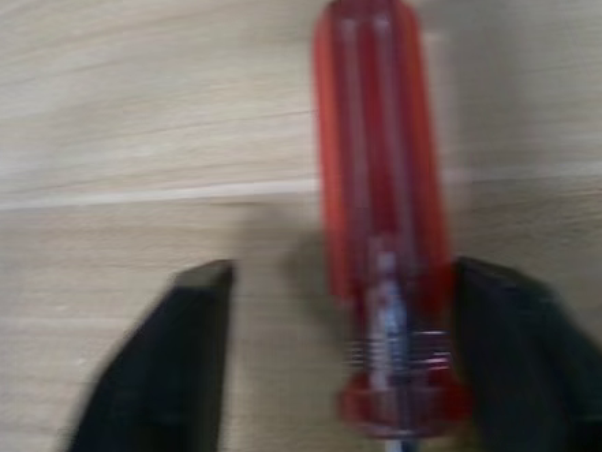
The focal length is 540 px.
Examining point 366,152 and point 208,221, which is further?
point 208,221

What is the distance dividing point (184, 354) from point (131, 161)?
0.08 metres

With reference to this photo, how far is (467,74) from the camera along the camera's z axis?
0.12 meters

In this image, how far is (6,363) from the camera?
0.13 m

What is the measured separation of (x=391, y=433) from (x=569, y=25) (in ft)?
0.32

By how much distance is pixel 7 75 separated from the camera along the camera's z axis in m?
0.15

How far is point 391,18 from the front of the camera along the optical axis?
110 mm

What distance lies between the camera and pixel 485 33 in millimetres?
126

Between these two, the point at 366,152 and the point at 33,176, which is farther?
the point at 33,176

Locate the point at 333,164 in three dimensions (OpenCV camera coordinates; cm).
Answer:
(0.6, -1.2, 10.6)

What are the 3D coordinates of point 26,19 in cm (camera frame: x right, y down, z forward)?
(-8.2, -6.2, 16.0)

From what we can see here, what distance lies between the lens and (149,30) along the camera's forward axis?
14.8cm

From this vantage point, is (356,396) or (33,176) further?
(33,176)

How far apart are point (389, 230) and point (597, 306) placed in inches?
1.77

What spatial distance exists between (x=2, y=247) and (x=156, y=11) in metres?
0.08

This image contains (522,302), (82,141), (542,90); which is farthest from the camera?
(82,141)

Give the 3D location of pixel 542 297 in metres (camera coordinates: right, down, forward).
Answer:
(0.038, 0.011, 0.085)

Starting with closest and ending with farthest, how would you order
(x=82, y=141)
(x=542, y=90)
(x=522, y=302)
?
1. (x=522, y=302)
2. (x=542, y=90)
3. (x=82, y=141)

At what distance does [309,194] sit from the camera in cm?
12.4

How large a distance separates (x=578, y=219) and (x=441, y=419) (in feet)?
0.17

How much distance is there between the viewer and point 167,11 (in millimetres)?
148

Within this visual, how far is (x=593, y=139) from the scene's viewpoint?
114 millimetres
